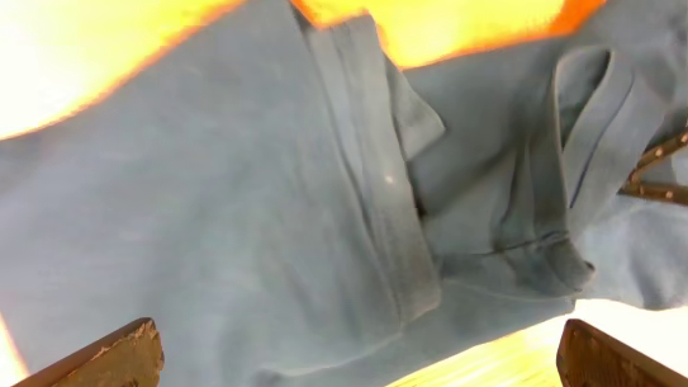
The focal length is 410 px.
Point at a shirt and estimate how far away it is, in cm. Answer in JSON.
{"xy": [275, 232], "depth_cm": 23.6}
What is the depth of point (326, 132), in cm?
23.5
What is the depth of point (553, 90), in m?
0.268
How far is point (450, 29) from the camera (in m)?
0.261
